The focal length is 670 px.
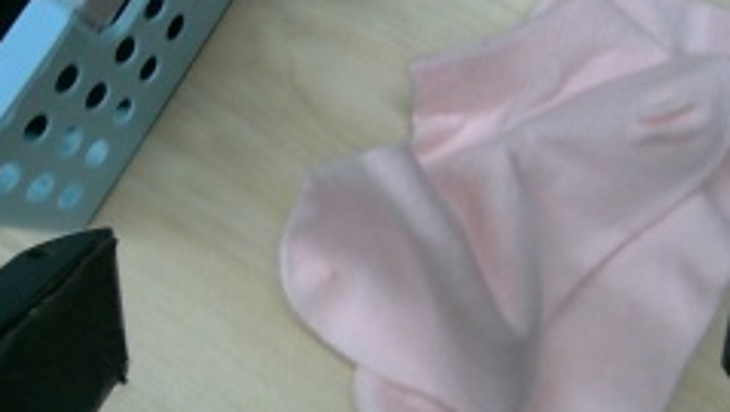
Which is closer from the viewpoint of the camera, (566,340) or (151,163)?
(566,340)

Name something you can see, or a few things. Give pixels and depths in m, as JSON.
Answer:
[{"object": "light blue basket", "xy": [83, 77], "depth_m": 0.173}]

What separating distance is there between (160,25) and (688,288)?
0.560ft

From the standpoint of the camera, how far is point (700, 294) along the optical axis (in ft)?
0.626

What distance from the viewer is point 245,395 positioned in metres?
0.204

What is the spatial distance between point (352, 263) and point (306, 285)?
16 millimetres

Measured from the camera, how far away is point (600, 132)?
0.201 metres

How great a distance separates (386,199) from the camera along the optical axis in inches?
8.15

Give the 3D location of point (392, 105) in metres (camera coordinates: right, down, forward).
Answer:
(0.009, -0.032, 0.212)

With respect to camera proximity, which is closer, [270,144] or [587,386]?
[587,386]

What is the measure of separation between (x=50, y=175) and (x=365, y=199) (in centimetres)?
9.1

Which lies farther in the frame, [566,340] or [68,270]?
[566,340]

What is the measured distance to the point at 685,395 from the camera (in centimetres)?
18.8

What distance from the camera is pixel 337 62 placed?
0.708ft

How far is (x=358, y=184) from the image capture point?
209 millimetres

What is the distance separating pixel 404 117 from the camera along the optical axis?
0.210 m

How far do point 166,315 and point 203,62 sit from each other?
0.277ft

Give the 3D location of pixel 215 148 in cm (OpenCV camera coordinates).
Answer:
(-4.9, -1.9, 21.7)
